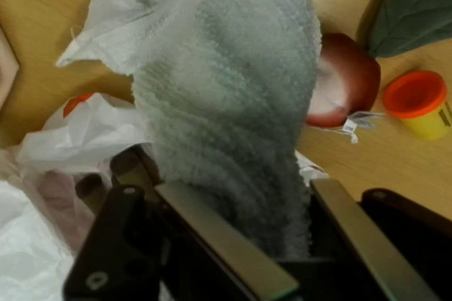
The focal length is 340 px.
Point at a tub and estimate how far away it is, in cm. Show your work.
Pixel: (416, 99)
Opposite edges: (410, 71), (423, 137)
Apparent span = √((423 − 410)² + (137 − 71)²) = 67 px
Actual span ≈ 6.4 cm
Depth = focal length × actual span ÷ apparent span = 340 × 6.4 ÷ 67 = 32.5 cm
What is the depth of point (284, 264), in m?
0.092
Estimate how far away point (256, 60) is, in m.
0.122
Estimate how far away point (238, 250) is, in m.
0.089
